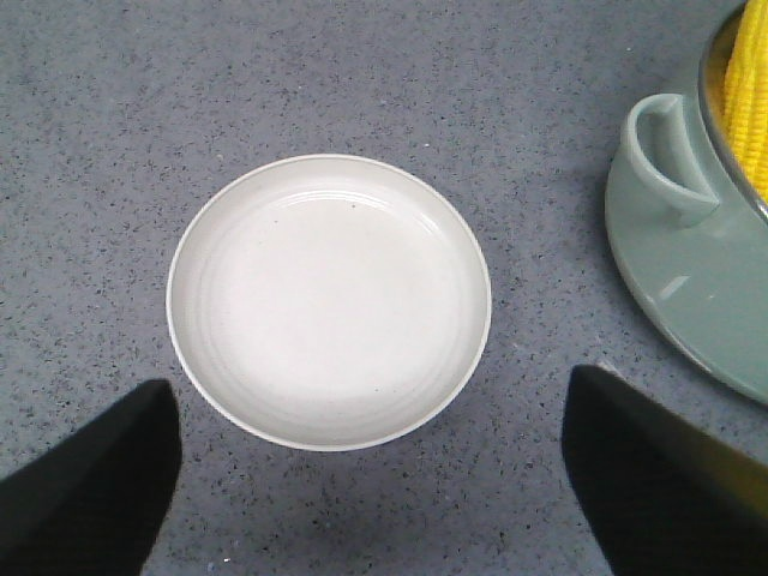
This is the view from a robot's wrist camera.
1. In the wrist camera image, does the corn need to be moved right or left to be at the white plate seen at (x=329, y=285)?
left
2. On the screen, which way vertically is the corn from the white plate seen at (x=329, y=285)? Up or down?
up
